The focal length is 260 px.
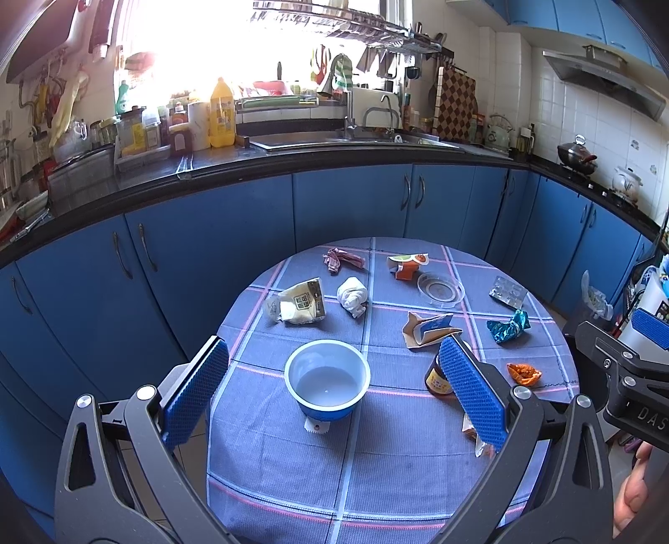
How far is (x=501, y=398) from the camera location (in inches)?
2.49

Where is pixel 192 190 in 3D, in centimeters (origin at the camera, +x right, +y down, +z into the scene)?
(-27.8, -15.6, 43.9)

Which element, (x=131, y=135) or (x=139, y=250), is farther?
(x=131, y=135)

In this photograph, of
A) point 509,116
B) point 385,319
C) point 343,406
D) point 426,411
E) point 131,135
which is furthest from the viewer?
point 509,116

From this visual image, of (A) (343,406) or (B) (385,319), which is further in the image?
(B) (385,319)

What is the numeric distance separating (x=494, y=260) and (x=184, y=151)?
1.705m

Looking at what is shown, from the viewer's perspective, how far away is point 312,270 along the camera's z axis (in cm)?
47.6

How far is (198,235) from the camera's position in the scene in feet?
1.613

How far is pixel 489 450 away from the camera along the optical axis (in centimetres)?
19.8

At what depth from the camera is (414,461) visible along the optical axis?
203 millimetres

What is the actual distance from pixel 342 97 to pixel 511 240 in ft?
4.440

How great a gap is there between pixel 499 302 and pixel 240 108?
36.56 inches

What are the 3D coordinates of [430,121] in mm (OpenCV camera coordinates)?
(525, -800, 1167)

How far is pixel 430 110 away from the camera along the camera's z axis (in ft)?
3.883

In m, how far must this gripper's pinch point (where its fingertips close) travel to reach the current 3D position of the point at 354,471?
0.179

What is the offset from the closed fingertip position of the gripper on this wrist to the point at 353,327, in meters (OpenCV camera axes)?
(0.029, 0.048, 0.233)

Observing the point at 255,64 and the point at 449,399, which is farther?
the point at 255,64

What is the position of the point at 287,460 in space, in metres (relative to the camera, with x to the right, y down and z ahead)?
(-0.047, 0.192, 0.205)

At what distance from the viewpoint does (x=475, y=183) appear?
898 millimetres

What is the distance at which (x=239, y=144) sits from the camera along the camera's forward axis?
27.70 inches

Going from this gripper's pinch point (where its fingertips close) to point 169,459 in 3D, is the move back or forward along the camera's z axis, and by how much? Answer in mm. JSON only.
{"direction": "back", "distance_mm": 91}

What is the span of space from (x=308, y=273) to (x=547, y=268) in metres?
1.561

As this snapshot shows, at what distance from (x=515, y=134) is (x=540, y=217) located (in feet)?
2.189

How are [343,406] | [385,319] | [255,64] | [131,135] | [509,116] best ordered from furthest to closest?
[509,116] → [255,64] → [131,135] → [385,319] → [343,406]

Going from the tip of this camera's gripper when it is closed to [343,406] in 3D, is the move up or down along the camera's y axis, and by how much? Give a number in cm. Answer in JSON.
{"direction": "down", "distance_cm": 9.1}

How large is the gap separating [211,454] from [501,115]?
2.126 meters

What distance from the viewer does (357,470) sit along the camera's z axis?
0.199m
